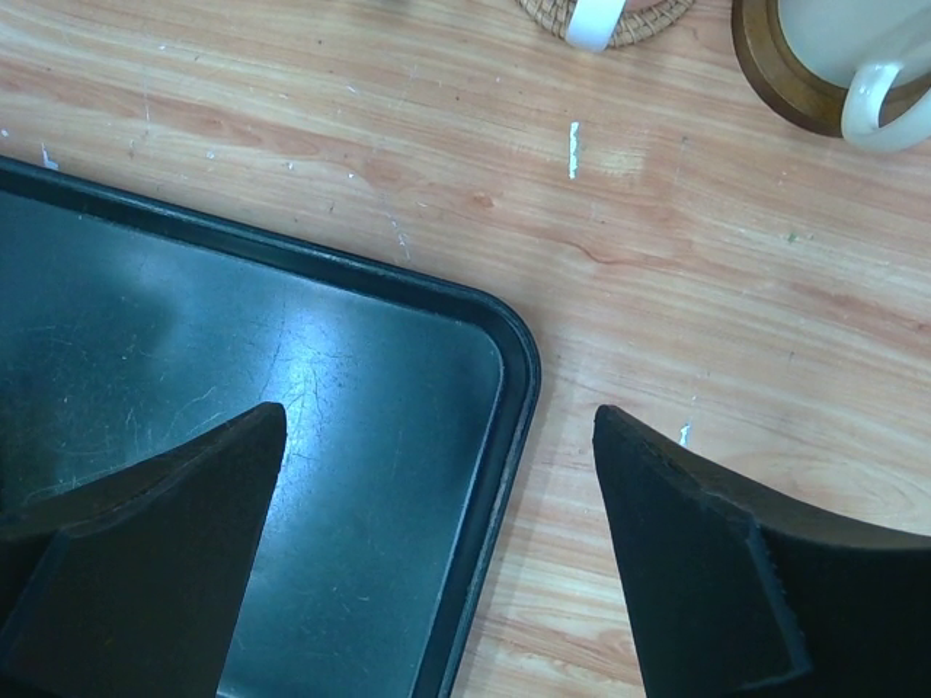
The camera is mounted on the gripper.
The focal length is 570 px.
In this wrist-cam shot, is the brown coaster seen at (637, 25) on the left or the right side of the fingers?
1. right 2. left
1
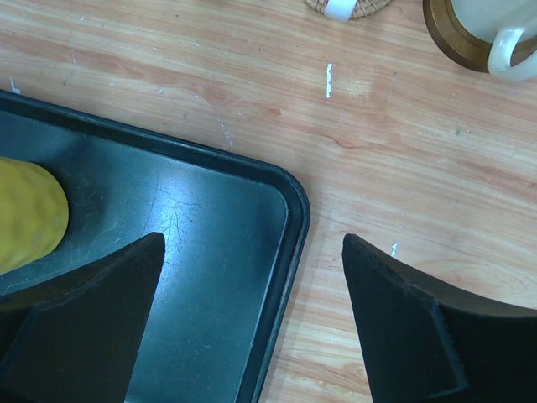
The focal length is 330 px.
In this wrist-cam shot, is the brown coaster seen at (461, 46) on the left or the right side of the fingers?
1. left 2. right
2
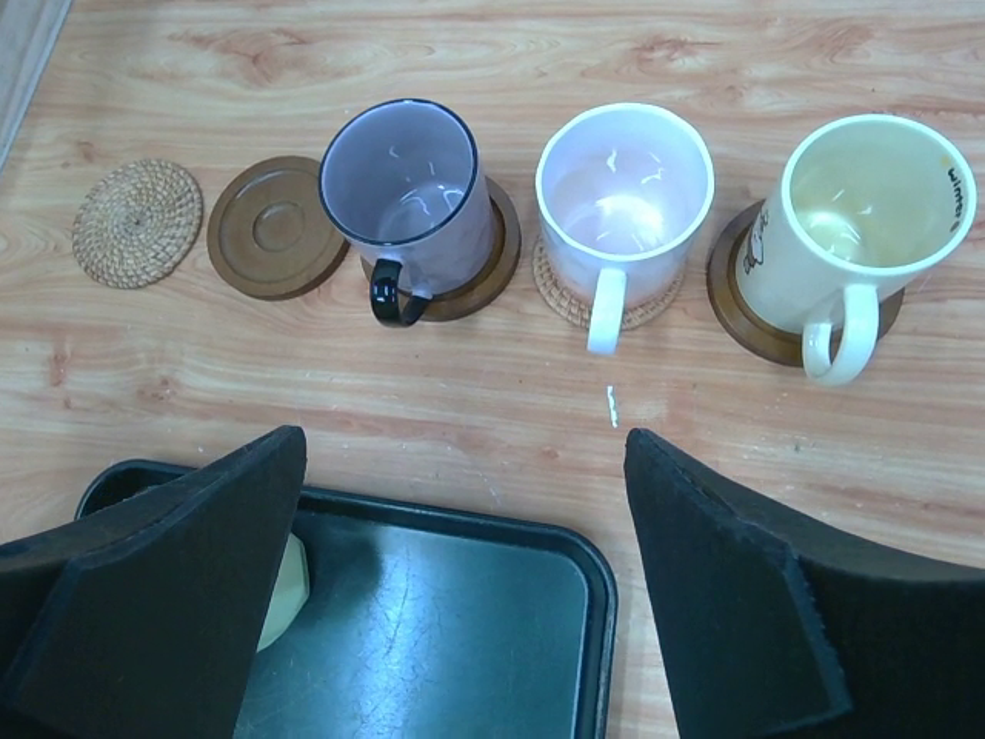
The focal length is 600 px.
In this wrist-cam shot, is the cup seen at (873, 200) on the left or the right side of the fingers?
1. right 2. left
1
